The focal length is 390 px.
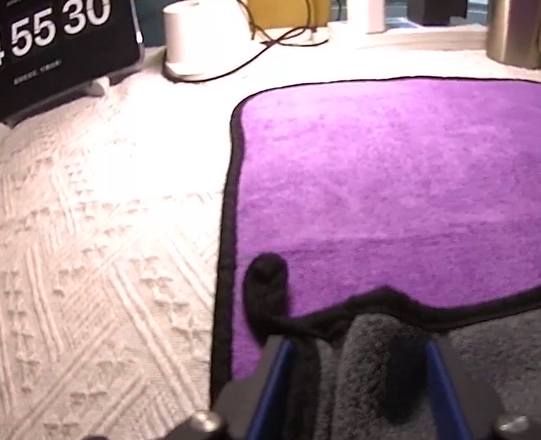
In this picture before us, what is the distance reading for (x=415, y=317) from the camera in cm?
12.9

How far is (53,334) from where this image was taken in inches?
6.15

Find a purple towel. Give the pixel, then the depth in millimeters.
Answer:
[436, 172], 200 millimeters

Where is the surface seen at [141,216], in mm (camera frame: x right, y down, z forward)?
(-72, -3, 209)

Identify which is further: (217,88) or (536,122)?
(217,88)

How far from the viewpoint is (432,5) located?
365 millimetres

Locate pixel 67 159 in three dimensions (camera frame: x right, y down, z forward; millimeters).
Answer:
(-164, -50, 280)

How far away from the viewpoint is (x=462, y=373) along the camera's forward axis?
83 millimetres

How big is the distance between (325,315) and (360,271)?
2.8cm

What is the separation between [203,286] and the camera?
0.547ft

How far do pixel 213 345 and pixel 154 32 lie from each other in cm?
44.5

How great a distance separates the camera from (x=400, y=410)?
3.87 inches

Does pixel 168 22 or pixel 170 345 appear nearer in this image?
pixel 170 345

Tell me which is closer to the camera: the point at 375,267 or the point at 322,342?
the point at 322,342

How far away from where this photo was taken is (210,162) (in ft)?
0.788

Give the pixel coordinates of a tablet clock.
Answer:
(39, 37)

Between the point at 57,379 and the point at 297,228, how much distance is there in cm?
12.8

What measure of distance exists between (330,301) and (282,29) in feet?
1.323

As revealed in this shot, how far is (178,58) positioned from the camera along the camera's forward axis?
0.386 meters
